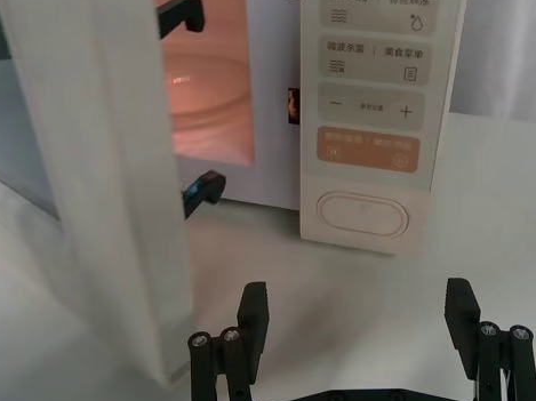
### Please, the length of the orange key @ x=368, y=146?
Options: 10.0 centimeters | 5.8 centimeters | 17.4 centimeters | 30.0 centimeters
5.8 centimeters

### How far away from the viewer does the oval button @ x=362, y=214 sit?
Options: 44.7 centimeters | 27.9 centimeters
27.9 centimeters

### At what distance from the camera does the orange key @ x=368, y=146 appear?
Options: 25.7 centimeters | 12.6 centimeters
25.7 centimeters

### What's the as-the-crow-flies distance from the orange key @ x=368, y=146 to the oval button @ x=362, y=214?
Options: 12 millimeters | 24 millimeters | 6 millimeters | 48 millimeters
48 millimeters

